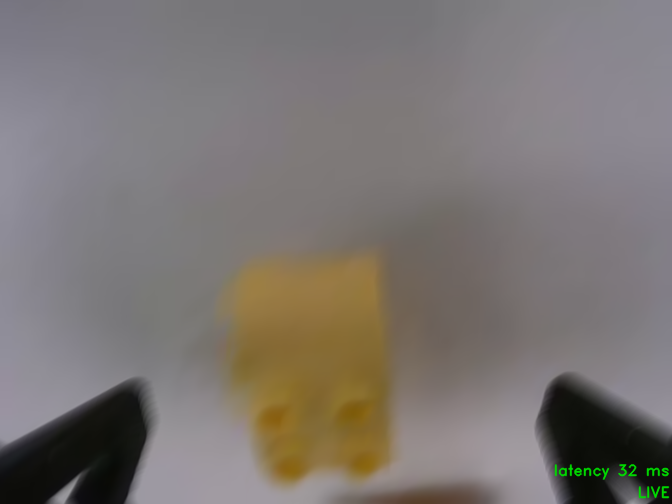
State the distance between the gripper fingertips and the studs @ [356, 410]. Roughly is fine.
6 mm
